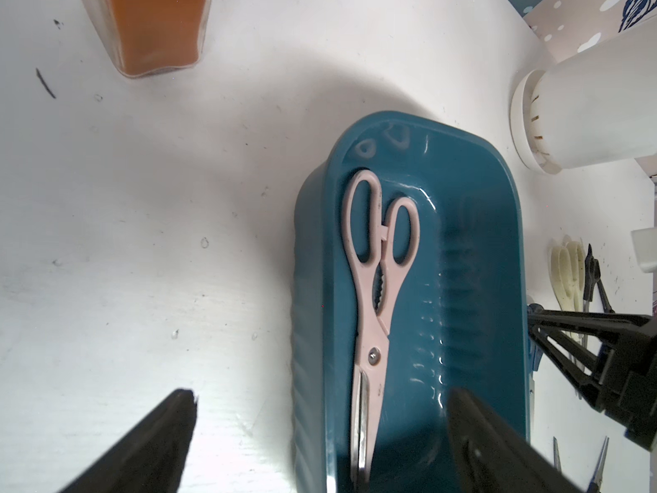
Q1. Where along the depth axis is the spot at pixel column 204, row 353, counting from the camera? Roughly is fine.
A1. Around 16 centimeters.

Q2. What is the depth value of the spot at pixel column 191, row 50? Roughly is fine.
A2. It's about 14 centimeters away.

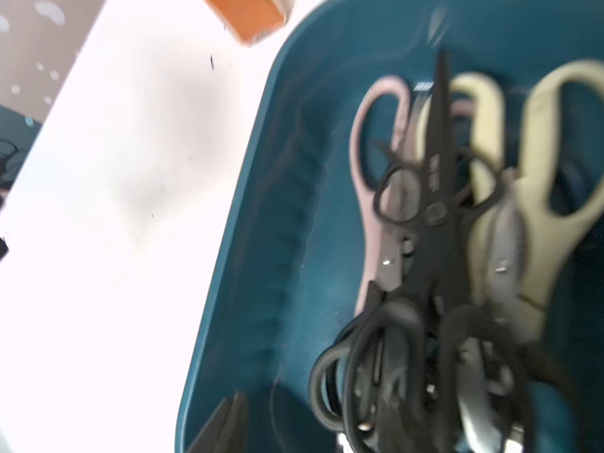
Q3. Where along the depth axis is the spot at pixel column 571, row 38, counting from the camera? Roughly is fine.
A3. Around 15 centimeters.

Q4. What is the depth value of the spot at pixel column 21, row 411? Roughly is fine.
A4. It's about 28 centimeters away.

